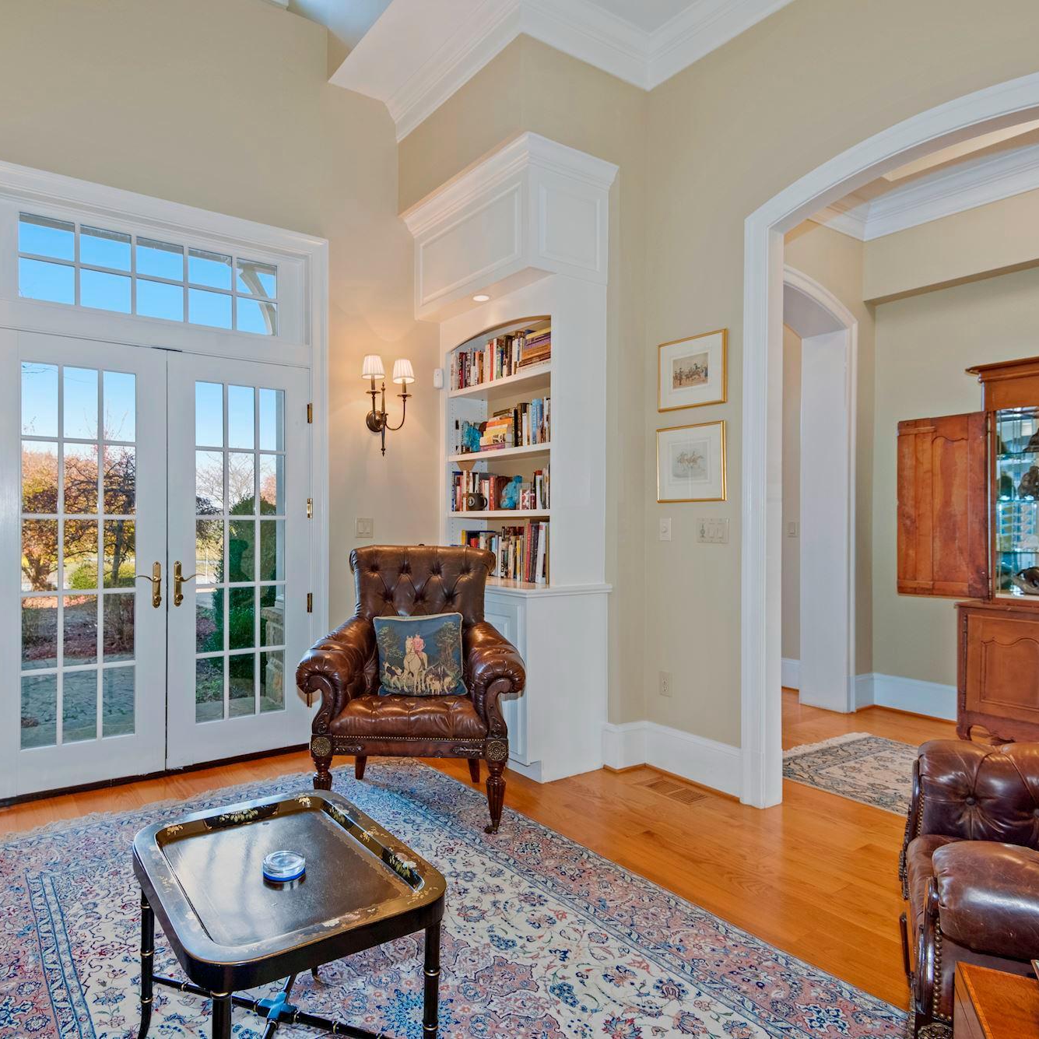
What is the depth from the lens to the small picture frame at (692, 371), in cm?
328.3
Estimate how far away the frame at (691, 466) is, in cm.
328.8
